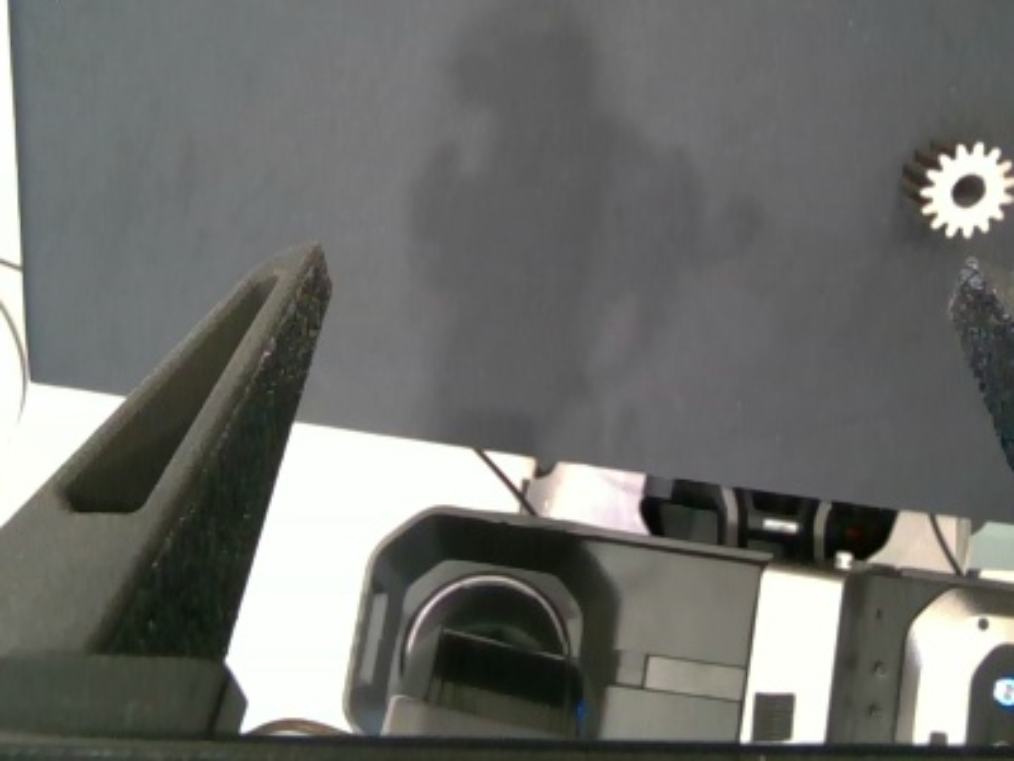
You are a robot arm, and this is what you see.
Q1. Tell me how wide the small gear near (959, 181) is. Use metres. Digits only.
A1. 0.045

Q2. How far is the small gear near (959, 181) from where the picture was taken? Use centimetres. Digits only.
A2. 36.5

